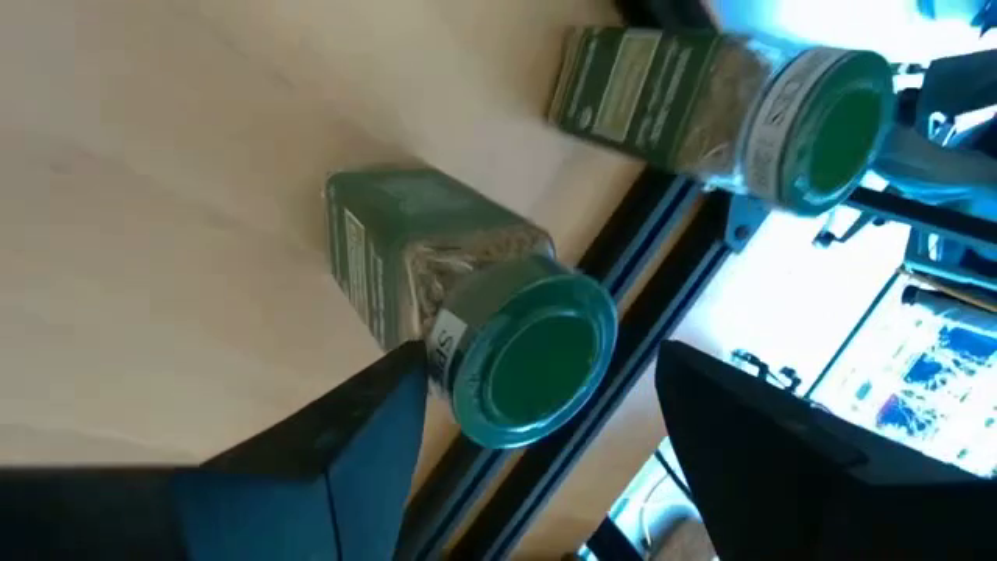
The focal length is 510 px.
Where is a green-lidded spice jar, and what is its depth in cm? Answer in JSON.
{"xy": [452, 278], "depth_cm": 11.6}
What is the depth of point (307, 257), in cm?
18.4
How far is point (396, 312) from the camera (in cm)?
13.1
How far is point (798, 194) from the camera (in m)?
0.13
